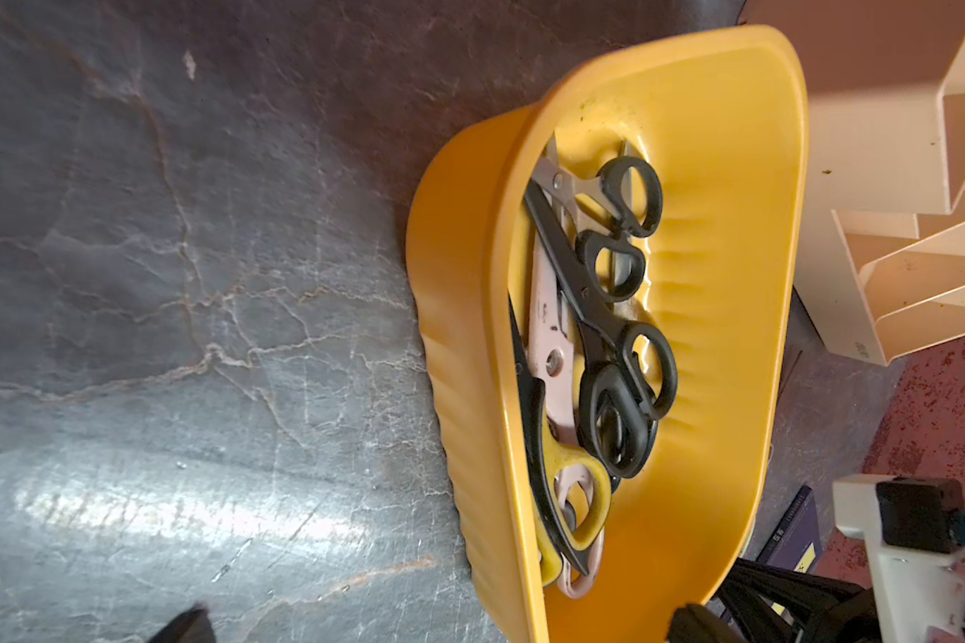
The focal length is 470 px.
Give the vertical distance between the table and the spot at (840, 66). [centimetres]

5.8cm

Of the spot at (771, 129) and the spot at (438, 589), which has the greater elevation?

the spot at (771, 129)

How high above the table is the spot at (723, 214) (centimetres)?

3.8cm

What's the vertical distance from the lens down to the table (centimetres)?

15.1cm

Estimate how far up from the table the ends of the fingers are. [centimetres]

9.0cm

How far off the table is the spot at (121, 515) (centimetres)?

0.0cm

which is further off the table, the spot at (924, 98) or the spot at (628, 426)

the spot at (924, 98)

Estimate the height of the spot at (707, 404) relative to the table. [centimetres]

3.8cm

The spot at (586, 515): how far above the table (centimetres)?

2.1cm

